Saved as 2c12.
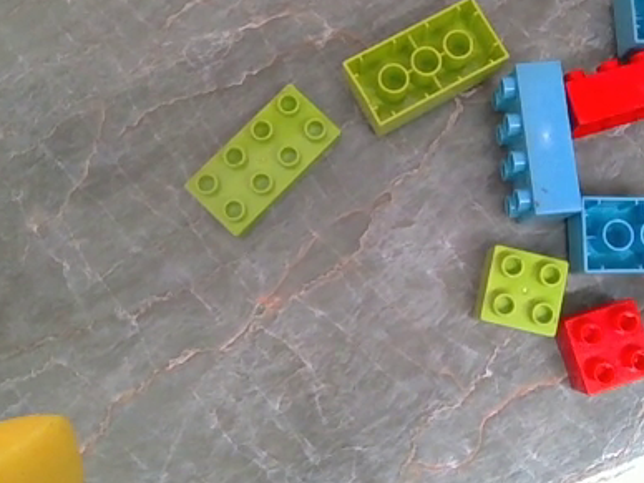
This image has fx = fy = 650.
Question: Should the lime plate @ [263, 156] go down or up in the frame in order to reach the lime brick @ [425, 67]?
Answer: up

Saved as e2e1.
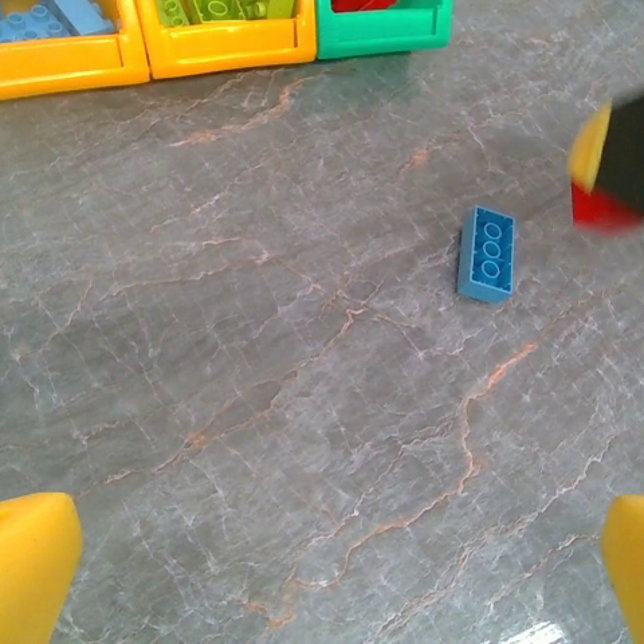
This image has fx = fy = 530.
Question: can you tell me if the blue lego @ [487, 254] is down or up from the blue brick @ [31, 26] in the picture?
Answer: down

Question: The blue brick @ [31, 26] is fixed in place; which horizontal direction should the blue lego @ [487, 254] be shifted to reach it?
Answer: left

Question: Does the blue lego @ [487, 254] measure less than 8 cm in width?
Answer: Yes

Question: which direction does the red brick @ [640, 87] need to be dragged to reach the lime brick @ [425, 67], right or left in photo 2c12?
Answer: left

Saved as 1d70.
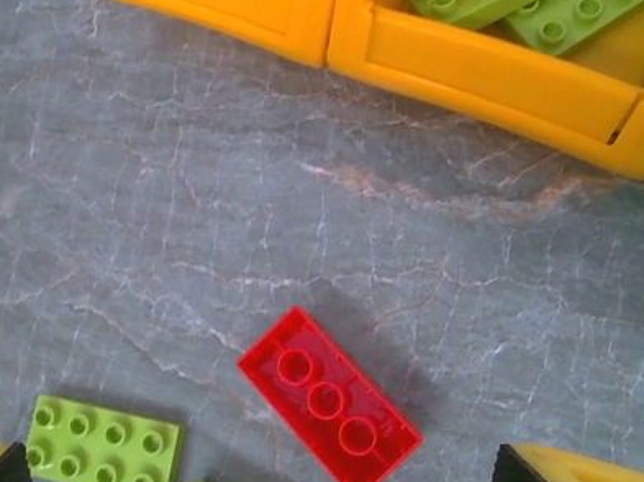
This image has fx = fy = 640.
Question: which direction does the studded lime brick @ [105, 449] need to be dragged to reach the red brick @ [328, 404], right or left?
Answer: right

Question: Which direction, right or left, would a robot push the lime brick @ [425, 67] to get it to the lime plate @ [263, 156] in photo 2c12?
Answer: left

